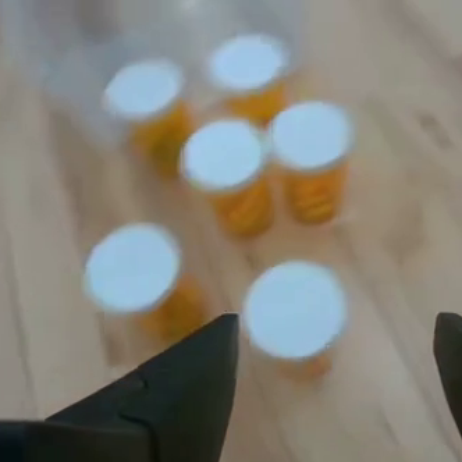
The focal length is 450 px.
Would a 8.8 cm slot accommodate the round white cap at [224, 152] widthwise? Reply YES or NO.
YES
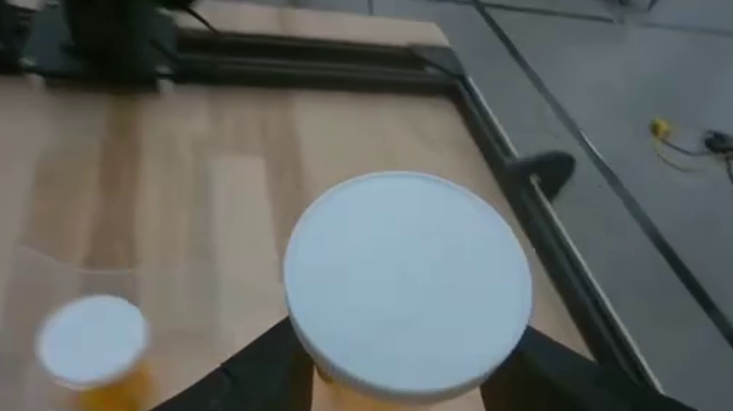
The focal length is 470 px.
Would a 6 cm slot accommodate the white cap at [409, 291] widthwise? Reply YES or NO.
YES
